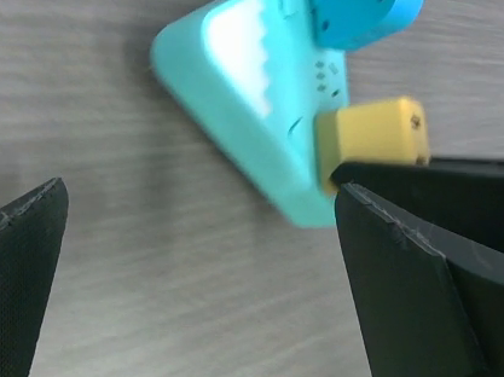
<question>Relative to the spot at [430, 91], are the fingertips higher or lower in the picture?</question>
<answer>lower</answer>
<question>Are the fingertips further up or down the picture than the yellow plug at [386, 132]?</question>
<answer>down</answer>
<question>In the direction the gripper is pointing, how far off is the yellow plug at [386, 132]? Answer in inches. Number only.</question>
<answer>2.0</answer>
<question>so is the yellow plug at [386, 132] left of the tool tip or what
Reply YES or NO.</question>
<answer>NO</answer>
